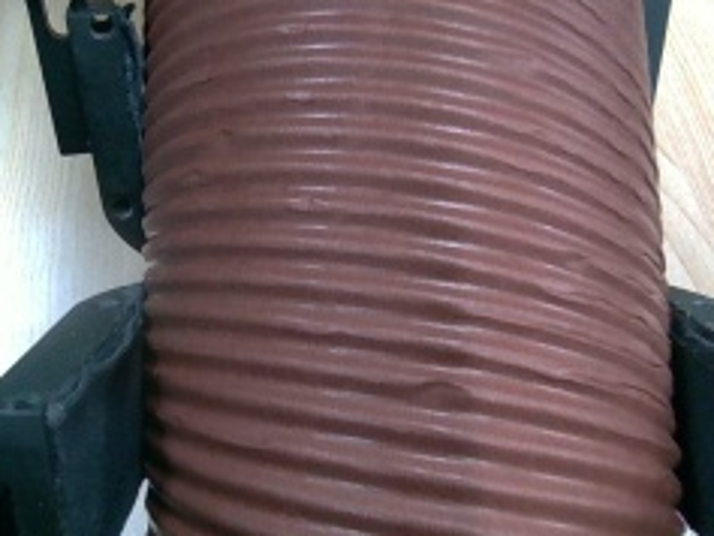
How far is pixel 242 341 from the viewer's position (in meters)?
0.068

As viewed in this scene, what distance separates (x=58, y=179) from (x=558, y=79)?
0.195 m

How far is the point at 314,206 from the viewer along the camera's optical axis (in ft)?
0.222

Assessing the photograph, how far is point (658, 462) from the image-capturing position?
0.072 meters

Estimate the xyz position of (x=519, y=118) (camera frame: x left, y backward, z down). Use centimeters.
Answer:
(-1.7, -7.0, -1.6)

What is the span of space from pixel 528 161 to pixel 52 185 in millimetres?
196

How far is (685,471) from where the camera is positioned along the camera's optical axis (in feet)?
0.271

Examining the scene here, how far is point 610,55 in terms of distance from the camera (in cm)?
8.0

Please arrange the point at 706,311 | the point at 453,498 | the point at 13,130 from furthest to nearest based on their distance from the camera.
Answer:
the point at 13,130 → the point at 706,311 → the point at 453,498

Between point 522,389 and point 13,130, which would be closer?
point 522,389

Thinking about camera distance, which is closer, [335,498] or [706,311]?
[335,498]

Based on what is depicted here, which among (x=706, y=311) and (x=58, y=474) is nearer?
(x=58, y=474)

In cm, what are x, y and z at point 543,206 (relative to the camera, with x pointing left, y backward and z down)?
(-1.9, -6.9, -0.6)

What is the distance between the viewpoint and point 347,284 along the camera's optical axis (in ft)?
0.214

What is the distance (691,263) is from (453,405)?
171 mm

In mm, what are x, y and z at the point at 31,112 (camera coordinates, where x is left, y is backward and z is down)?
(120, -238, -57)

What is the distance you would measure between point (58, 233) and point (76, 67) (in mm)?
126

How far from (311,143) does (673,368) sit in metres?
0.055

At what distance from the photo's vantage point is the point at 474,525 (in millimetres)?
60

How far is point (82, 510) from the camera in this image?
68 mm

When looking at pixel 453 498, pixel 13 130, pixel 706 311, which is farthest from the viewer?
pixel 13 130

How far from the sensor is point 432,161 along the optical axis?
0.067m
